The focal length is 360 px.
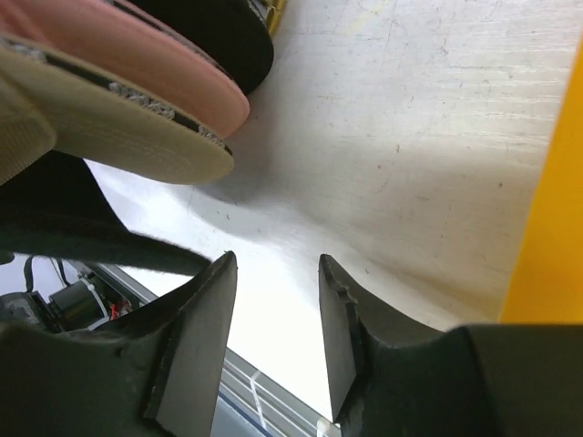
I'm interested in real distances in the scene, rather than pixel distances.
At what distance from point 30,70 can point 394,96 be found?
100mm

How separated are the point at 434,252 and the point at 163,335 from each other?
0.10 metres

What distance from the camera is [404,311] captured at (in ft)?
0.51

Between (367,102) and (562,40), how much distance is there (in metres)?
0.06

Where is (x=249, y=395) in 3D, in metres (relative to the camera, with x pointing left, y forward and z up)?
(0.039, 0.321, -0.156)

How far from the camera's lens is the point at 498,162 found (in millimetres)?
107

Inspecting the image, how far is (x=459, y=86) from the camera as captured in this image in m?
0.11

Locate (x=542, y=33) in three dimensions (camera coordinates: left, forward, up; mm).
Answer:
(-63, 88, 48)

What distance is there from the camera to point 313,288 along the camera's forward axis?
7.56 inches

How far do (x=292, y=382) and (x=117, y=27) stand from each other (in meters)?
0.24

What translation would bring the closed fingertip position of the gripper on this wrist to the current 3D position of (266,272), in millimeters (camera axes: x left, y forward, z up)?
(9, 67, -13)

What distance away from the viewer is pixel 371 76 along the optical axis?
0.401 ft

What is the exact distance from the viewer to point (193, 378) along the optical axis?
0.09 metres

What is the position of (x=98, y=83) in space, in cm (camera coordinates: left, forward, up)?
(4.2, 7.7, 3.1)

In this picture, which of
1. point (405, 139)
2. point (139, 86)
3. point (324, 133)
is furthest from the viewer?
point (324, 133)

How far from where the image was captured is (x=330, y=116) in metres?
0.14

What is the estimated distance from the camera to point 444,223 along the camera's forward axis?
0.13 metres

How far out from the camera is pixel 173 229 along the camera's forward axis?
0.28 meters

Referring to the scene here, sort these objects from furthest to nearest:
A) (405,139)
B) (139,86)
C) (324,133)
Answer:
(324,133)
(405,139)
(139,86)

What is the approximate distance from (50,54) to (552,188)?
0.13m

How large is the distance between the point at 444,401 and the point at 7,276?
851 millimetres

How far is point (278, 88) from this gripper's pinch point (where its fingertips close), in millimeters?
74

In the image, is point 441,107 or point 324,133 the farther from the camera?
point 324,133

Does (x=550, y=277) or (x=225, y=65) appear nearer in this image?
(x=550, y=277)

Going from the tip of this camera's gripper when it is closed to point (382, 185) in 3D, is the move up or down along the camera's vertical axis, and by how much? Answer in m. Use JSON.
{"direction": "up", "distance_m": 0.031}

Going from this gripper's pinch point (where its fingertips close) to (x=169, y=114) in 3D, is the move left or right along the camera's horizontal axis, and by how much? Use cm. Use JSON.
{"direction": "left", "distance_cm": 2.7}

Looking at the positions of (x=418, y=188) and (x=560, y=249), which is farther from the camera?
(x=418, y=188)
